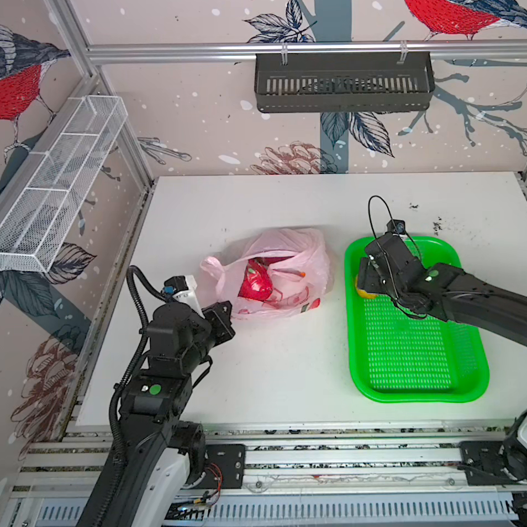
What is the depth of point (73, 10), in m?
0.895
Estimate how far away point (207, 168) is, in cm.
127.5
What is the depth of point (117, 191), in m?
1.157
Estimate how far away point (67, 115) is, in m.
0.879
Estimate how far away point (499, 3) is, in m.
0.912
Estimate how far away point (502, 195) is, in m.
1.216
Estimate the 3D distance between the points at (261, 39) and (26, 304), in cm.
76.4
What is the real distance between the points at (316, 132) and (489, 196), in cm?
55.4
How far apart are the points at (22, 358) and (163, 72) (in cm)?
71.3
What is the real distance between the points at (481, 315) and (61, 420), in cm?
87.7
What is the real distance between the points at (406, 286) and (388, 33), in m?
0.639
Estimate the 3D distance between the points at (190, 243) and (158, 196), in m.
0.244
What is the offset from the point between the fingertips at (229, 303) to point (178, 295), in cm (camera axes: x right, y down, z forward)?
-6.7, -3.9, -10.6
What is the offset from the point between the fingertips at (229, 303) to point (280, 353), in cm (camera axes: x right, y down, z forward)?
9.8, 12.8, 7.3
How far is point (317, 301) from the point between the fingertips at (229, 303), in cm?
18.5
